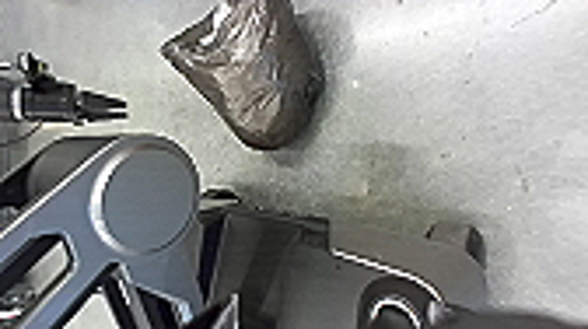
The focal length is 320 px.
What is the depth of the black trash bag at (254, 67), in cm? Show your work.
Physical size ≈ 22.8 cm
Endpoints: (214, 105), (297, 30)
Size in the image = √((297 - 214)² + (105 - 30)²) = 112 px
Depth = focal length × physical size / size in the image = 320 × 22.8 / 112 = 65.1 cm
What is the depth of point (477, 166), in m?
0.544
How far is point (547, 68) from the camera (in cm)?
48.6
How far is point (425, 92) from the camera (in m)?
0.596
